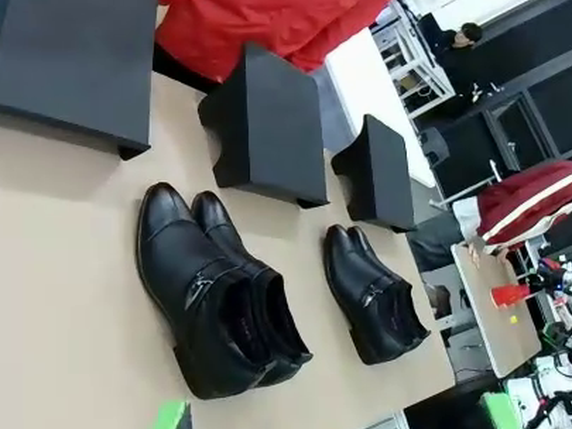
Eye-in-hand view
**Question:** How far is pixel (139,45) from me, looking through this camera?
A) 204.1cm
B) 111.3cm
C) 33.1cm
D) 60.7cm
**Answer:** D) 60.7cm

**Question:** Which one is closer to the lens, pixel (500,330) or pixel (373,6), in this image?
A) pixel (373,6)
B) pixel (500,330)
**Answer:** A) pixel (373,6)

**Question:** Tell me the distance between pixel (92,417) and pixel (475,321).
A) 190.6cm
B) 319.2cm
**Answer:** A) 190.6cm

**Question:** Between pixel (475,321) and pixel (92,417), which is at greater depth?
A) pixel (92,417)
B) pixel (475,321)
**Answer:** B) pixel (475,321)

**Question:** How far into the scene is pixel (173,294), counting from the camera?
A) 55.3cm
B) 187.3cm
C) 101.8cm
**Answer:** A) 55.3cm

